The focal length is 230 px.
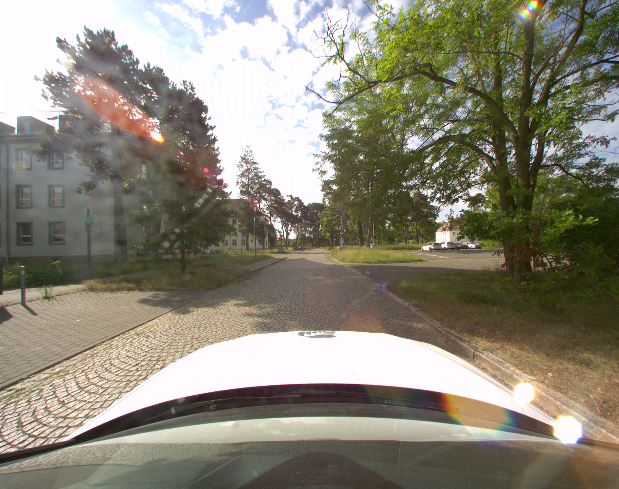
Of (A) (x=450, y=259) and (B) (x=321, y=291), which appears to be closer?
(B) (x=321, y=291)

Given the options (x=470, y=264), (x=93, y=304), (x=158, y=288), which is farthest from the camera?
(x=470, y=264)

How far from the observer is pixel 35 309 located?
629 cm

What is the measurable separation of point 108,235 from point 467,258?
108ft

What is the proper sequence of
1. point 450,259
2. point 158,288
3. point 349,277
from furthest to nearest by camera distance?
point 450,259 > point 349,277 > point 158,288

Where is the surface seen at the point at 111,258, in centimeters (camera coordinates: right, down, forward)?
(-1887, 142, 2155)

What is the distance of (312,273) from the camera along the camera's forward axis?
12.5 m

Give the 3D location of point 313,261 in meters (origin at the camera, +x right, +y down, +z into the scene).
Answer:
(0.00, 1.70, 21.50)

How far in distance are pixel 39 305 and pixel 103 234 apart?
750 inches

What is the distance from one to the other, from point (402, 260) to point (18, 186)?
1398 inches

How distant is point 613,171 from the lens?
6218 millimetres

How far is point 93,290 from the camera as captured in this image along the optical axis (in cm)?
889

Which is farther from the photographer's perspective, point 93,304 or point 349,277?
point 349,277

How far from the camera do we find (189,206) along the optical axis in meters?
11.8

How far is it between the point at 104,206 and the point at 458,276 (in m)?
28.5

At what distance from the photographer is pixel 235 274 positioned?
11915mm

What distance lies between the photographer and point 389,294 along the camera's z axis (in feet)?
22.6

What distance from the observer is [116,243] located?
21.9 m

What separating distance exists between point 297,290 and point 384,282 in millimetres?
3141

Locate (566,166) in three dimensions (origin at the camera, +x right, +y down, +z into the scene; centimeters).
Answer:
(869, -260, 796)

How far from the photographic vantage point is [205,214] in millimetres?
11608

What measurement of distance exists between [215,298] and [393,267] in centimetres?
1060
